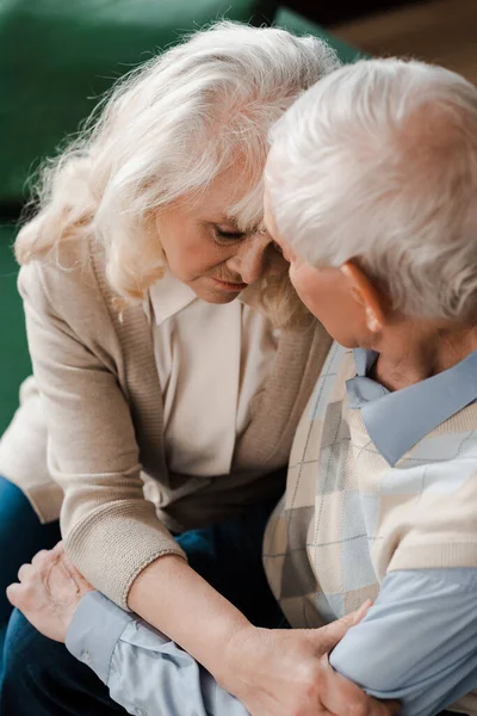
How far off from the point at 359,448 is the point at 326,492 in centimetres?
12

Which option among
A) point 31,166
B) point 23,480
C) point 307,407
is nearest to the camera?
point 307,407

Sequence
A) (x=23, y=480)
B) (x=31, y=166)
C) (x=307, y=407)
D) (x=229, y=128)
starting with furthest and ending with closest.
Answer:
(x=31, y=166) → (x=23, y=480) → (x=307, y=407) → (x=229, y=128)

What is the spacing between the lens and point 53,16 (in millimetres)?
2264

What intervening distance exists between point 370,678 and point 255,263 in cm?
55

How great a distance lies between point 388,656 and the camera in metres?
1.10

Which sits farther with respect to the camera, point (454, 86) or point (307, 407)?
point (307, 407)

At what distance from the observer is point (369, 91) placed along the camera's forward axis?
1.04 metres

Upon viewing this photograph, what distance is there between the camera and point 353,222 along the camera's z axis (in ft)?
3.33

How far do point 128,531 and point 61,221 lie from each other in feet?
1.56

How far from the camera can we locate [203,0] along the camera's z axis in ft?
7.22

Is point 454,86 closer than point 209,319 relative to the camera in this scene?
Yes

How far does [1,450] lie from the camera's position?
1.88 m

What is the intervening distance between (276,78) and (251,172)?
128 millimetres

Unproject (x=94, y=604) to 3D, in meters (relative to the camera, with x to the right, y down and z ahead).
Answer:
(-0.21, 0.36, 1.47)

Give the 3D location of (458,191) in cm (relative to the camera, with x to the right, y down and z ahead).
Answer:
(21, -16, 98)

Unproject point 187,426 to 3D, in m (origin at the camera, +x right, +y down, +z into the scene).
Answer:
(-0.08, 0.11, 1.64)

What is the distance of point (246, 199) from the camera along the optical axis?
1266 millimetres

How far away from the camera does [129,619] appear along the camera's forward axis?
4.67ft

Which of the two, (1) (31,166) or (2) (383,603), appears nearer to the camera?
(2) (383,603)

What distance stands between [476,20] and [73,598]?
11.6ft

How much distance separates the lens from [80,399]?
1533 mm

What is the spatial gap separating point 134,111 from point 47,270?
0.94 feet
